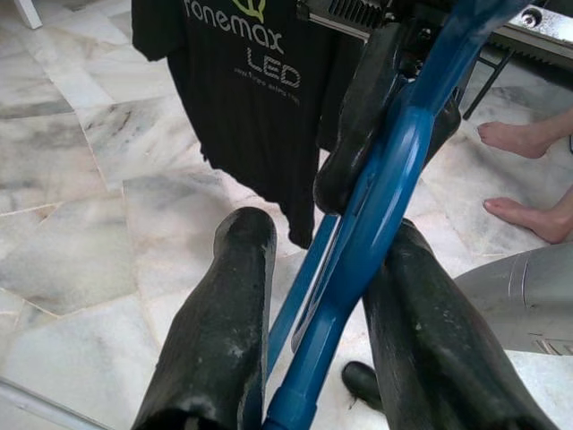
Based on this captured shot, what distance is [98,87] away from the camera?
112.0cm

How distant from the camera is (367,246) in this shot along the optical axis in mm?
72

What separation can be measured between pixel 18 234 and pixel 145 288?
1.138 feet

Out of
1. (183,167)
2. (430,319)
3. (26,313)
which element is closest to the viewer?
(430,319)

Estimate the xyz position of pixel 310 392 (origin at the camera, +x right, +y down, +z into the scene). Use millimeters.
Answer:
(5, 37, 74)

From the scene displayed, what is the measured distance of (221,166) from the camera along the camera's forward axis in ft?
2.495

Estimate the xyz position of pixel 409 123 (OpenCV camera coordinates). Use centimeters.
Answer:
(2.6, -2.0, 7.6)

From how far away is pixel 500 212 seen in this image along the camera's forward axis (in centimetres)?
103.3

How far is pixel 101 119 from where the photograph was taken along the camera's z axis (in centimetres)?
105.4

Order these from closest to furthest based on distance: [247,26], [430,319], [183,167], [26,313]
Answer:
1. [430,319]
2. [247,26]
3. [26,313]
4. [183,167]

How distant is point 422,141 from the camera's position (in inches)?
2.95

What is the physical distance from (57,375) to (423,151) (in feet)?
2.816

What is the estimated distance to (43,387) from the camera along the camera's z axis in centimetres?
69.1

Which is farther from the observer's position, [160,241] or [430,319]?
[160,241]

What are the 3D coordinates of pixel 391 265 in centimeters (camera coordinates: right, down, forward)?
(2.1, 1.0, 7.1)

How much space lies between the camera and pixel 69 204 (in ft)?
2.970

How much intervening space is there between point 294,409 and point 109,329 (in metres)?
0.813

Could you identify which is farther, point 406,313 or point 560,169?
point 560,169

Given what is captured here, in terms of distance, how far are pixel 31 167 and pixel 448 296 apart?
1146 millimetres

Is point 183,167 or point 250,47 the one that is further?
point 183,167

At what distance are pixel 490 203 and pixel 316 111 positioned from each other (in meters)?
0.787

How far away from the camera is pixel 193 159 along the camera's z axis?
1.019m

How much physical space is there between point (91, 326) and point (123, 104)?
67.6 centimetres
